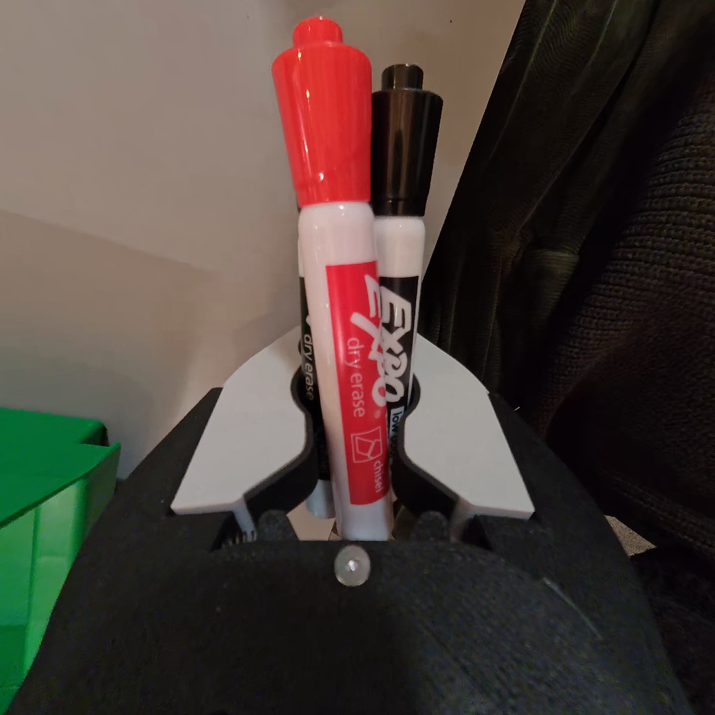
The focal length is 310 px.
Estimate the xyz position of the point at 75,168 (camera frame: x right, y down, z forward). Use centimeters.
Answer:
(-11.8, -7.9, 12.8)

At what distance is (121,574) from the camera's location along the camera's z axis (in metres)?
0.05

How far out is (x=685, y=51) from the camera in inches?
7.52

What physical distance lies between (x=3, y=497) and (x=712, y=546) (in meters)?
0.31

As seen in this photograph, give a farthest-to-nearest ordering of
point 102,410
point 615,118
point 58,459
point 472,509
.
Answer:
1. point 615,118
2. point 102,410
3. point 58,459
4. point 472,509

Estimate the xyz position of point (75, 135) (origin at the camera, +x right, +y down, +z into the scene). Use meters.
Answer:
(-0.115, -0.091, 0.125)

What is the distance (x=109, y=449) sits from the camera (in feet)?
0.42

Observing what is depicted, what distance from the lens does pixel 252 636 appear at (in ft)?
0.14

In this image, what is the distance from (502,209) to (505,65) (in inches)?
3.46

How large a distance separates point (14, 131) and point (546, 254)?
10.90 inches

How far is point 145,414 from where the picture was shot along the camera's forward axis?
0.532 feet

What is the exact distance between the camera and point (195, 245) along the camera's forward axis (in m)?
0.14

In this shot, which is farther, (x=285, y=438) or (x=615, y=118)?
(x=615, y=118)

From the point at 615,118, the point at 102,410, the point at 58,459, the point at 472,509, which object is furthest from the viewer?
the point at 615,118

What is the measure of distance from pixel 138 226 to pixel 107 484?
11.5cm

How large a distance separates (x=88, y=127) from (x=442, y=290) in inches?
8.24

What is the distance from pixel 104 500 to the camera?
13.5 centimetres

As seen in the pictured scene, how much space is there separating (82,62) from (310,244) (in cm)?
14.4

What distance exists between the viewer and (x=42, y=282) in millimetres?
137

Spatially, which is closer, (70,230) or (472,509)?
(472,509)

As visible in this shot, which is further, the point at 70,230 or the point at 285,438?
the point at 70,230

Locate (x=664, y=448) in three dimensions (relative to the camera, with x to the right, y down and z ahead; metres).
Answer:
(0.178, 0.053, 0.177)

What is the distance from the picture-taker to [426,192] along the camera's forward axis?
0.240 ft
